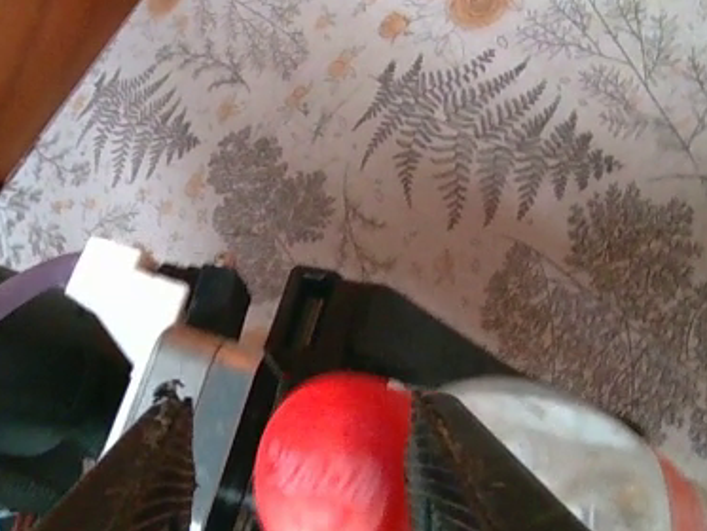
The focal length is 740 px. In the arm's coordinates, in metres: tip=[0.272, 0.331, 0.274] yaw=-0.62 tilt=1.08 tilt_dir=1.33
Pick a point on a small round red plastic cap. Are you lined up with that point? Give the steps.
Small round red plastic cap: at (330, 452)
Going straight down, the gripper lands at: (377, 451)
Gap right in the image ≈ -0.008 m
Gap up in the image ≈ 0.001 m
Image right, in the arm's axes = (cos(yaw), sin(yaw)) = (cos(-0.62), sin(-0.62)) = (0.814, -0.581)
Image up, in the arm's axes = (-sin(yaw), cos(yaw)) = (0.581, 0.814)
Move = gap right · image right + gap up · image up = -0.008 · (0.814, -0.581) + 0.001 · (0.581, 0.814) = (-0.006, 0.005) m
New position = tip + move = (0.272, 0.331) + (-0.006, 0.005) = (0.266, 0.336) m
Length of the move = √((-0.006)² + 0.005²) = 0.008 m
Lined up (within 0.02 m)? 0.008 < 0.02, so yes
